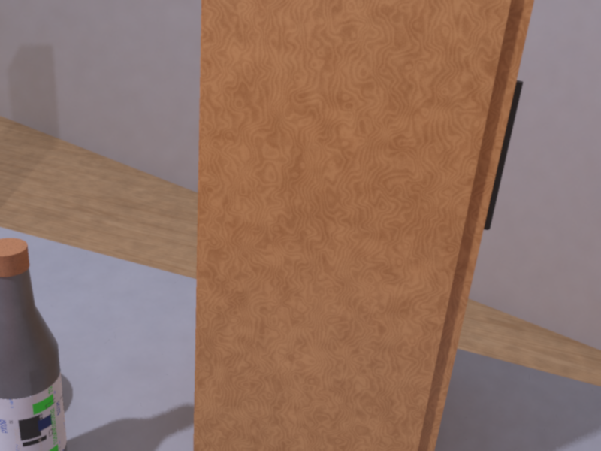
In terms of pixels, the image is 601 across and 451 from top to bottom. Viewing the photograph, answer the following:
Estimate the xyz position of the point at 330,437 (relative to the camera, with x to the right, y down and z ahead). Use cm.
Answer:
(2.6, 18.0, 54.8)

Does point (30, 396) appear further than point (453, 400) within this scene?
No

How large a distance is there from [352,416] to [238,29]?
1.051ft

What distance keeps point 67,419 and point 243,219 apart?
31.6 centimetres

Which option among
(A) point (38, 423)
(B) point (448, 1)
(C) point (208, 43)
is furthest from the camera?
(A) point (38, 423)

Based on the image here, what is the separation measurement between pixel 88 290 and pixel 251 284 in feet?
1.431

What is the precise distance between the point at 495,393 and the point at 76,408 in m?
0.457

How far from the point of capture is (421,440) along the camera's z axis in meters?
0.542

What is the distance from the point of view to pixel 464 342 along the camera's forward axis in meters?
2.308

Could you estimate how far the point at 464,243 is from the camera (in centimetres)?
46.4

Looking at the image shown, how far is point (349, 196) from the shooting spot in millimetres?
458

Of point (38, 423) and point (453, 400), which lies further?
point (453, 400)

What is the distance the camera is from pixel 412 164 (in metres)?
0.441

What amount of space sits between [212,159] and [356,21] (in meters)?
0.141

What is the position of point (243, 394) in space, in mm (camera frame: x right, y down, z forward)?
(-49, 144, 547)

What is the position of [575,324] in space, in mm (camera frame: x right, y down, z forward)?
(1012, 363, 2363)

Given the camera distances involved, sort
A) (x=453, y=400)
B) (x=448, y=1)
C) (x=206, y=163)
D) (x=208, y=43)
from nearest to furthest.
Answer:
(x=448, y=1), (x=208, y=43), (x=206, y=163), (x=453, y=400)

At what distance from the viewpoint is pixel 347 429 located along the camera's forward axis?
0.542 metres

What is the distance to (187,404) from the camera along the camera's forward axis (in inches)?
26.55

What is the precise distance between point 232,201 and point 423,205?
139 millimetres

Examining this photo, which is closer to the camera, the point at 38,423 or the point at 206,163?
the point at 206,163

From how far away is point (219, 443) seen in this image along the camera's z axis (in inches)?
22.62

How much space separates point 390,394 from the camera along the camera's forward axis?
1.704 ft
